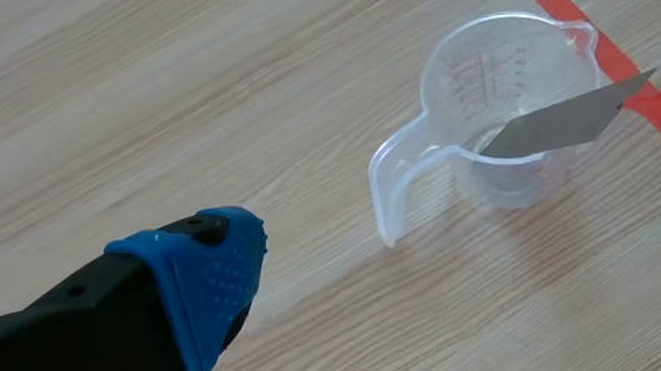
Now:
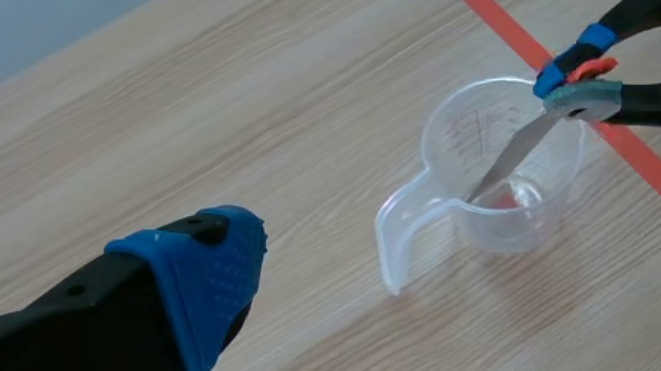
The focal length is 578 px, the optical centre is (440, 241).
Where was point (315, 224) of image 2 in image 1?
[306, 170]
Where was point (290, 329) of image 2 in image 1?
[279, 280]
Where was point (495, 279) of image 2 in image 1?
[495, 233]
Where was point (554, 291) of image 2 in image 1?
[558, 247]
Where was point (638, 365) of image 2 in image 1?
[643, 328]
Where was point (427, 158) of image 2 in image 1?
[426, 102]
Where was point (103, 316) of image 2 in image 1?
on the gripper
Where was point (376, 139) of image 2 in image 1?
[373, 81]
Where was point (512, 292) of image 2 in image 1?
[513, 248]
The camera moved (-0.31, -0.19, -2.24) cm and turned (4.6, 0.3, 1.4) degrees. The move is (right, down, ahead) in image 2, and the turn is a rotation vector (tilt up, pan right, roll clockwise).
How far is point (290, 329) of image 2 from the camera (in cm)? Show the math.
In image 1: (279, 280)
Lens distortion: small
Without the rotation = (279, 280) rotated by (-4.6, -0.3, -1.4) degrees = (276, 331)
Shift in x = 276 - 290 = -14 px
Pixels from centre = 276 - 440 = -164 px
Depth = (focal length * move right - pixels from centre * move ahead) / shift = (578 * (-0.31) - (-164) * (-2.24)) / (-14) = (-179.18 - 367.36) / (-14) = -546.54 / (-14) = 39.0 cm
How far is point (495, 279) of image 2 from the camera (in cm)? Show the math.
In image 1: (495, 233)
Lens distortion: small
Without the rotation = (495, 233) rotated by (-4.6, -0.3, -1.4) degrees = (492, 278)
Shift in x = 492 - 495 = -3 px, too small to triangulate
Depth ≈ 38.7 cm
